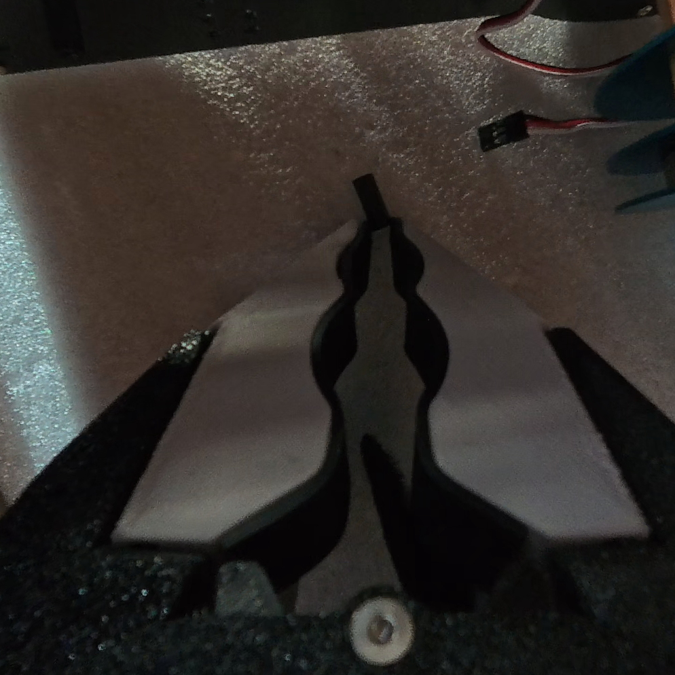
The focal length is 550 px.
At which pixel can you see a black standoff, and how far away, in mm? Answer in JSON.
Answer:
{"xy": [366, 195], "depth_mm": 152}

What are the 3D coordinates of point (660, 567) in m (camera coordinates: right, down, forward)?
(0.036, 0.025, 0.060)

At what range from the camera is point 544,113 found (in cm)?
16.3

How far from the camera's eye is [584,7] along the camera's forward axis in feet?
0.518

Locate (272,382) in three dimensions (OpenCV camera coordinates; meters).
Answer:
(-0.009, 0.006, 0.087)

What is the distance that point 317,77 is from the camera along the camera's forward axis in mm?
156

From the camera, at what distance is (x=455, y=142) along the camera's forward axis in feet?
0.518

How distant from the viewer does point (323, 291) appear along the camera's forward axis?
0.346 ft

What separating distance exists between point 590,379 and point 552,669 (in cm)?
4.4

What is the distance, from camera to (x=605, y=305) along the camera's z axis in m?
0.154

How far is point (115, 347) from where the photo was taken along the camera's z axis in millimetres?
142

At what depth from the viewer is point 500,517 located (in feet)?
0.218
